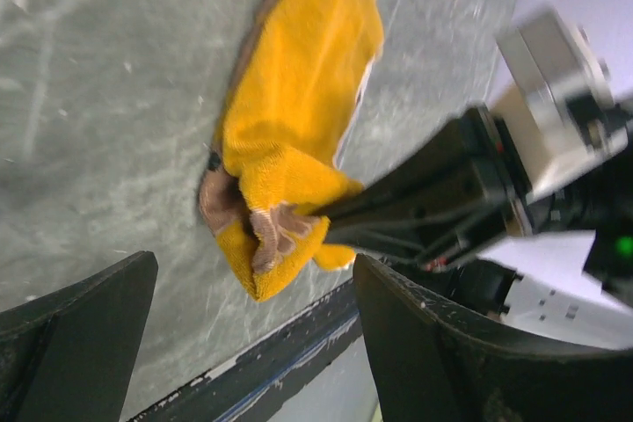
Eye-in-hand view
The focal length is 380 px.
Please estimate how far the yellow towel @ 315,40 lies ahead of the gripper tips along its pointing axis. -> 15.5cm
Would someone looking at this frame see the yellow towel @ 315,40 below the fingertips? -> no
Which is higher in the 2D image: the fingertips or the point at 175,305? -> the fingertips
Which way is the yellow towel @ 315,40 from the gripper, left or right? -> right
